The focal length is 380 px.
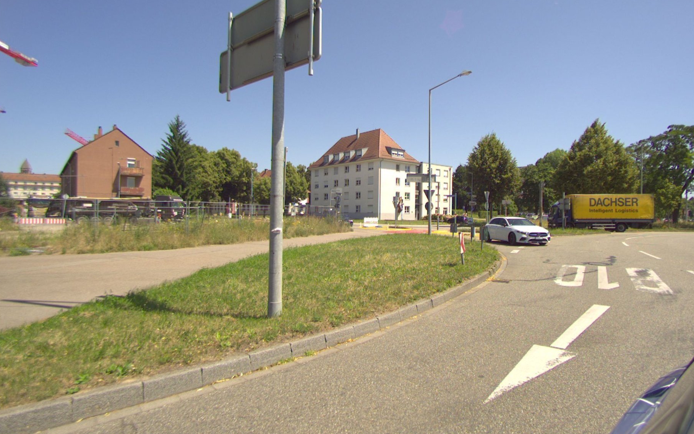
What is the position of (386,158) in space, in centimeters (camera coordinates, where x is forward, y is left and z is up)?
(7176, -740, 1071)

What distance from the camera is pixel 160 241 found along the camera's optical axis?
15.0 meters

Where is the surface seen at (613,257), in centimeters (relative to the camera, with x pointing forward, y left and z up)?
(1263, -882, -129)

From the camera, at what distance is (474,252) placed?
497 inches

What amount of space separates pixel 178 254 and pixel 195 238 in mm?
3079

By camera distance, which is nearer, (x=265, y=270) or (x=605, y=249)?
(x=265, y=270)

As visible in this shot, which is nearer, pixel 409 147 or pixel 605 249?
pixel 605 249

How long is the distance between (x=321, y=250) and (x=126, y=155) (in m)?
53.1

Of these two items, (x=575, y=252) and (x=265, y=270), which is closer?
(x=265, y=270)

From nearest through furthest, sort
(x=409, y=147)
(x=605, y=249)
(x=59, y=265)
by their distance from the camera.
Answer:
(x=59, y=265), (x=605, y=249), (x=409, y=147)

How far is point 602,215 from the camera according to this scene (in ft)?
121

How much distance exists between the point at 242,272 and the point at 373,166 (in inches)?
2606

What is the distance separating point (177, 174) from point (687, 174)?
8048 centimetres

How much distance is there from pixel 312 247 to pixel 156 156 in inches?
2042

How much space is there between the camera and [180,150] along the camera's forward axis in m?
69.3

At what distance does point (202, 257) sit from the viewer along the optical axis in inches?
503

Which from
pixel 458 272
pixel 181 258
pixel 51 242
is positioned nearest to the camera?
pixel 458 272

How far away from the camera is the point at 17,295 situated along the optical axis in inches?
283

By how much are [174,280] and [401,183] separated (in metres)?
68.2

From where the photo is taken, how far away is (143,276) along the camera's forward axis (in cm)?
929

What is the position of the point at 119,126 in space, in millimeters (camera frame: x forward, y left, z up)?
(59103, 35670, 13679)

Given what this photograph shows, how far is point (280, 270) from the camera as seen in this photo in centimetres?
976

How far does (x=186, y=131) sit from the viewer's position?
2790 inches
